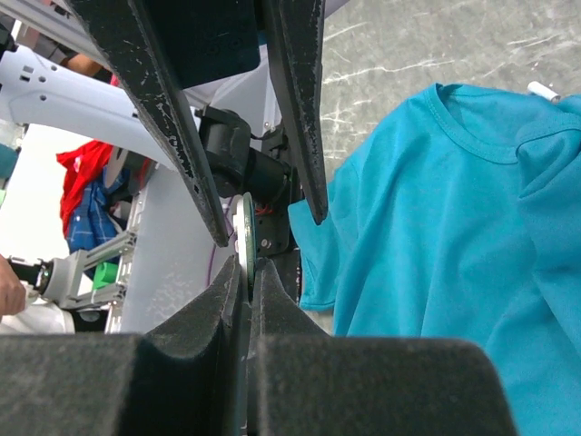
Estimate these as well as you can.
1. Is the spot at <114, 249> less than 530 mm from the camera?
no
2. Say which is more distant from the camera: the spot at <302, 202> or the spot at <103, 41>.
the spot at <302, 202>
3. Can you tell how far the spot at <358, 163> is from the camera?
427 mm
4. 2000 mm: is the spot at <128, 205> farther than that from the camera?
no
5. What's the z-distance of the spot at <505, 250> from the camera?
303 mm
